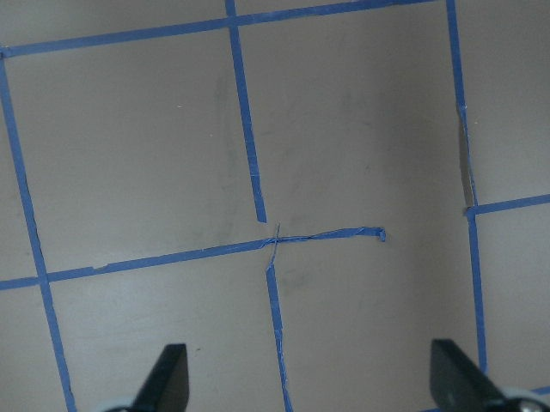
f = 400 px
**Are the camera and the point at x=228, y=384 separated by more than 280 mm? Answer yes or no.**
Yes

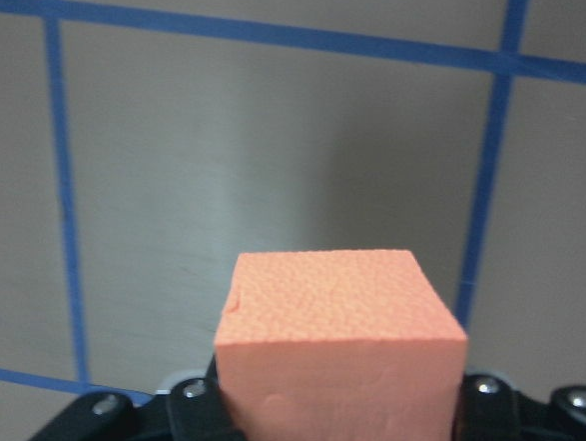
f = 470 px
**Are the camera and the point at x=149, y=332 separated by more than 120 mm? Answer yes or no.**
Yes

